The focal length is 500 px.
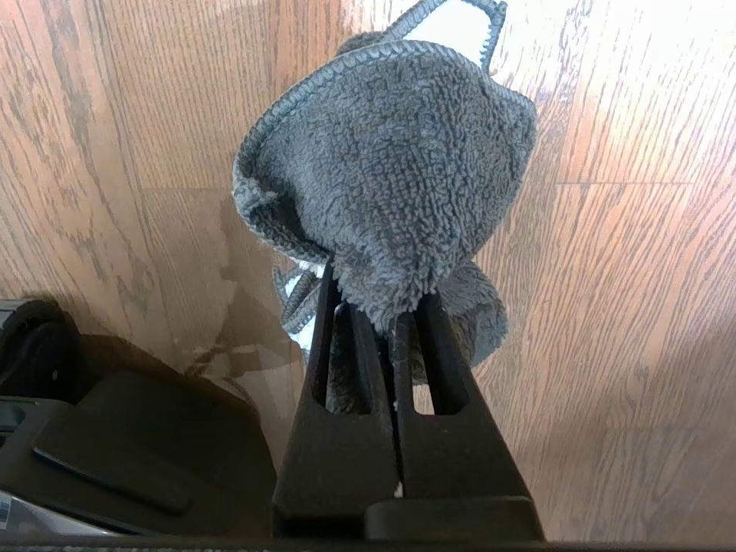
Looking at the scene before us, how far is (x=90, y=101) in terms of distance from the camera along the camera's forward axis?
15.82 inches

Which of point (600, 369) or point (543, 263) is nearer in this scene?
point (543, 263)

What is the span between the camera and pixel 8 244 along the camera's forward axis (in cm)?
46.1

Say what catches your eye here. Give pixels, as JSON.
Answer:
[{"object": "cloth", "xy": [386, 168]}]

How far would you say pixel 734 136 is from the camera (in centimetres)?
44.4

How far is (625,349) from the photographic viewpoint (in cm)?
56.0

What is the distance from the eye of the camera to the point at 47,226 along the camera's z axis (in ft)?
1.491

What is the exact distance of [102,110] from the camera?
1.332 ft

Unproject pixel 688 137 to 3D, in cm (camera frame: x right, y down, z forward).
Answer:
(27.7, -12.1, 44.6)

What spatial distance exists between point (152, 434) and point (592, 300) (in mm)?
457

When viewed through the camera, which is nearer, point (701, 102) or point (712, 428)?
point (701, 102)

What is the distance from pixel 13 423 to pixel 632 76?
0.547 m

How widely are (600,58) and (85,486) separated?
498 millimetres

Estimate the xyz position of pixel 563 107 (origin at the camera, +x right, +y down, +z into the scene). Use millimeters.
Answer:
(164, -144, 430)

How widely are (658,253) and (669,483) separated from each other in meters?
0.355

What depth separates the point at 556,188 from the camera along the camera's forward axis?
0.467m

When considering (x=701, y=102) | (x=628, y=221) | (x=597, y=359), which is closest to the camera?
(x=701, y=102)

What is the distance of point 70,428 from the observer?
331mm
